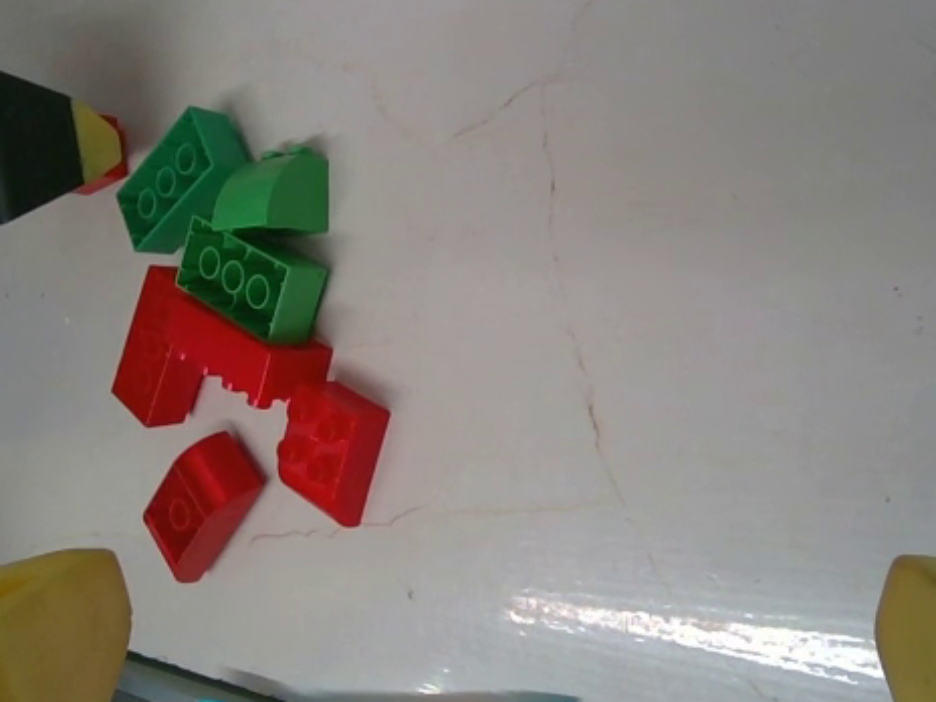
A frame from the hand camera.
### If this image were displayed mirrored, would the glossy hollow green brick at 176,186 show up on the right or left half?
right

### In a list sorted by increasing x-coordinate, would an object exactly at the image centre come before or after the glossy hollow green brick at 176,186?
after

